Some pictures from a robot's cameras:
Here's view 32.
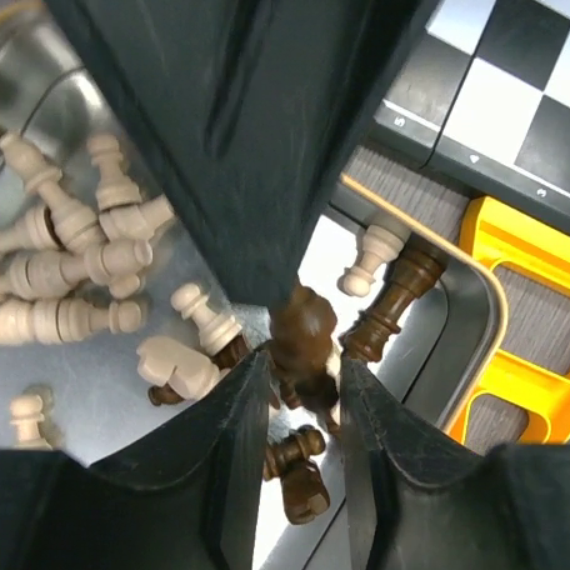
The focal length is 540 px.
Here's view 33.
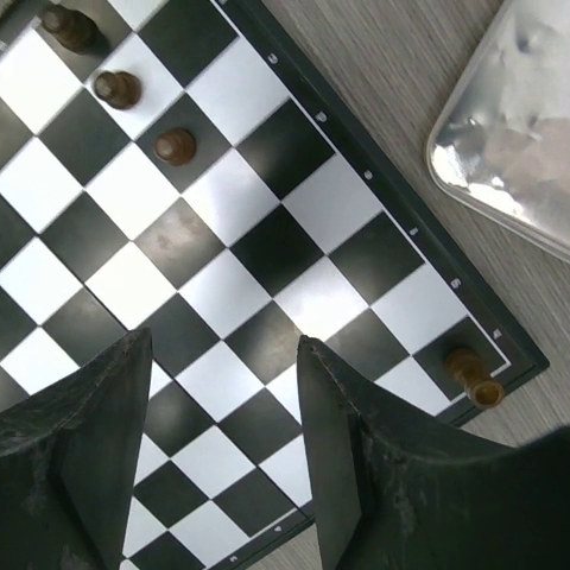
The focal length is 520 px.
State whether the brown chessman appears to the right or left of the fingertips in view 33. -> Left
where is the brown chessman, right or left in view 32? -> Right
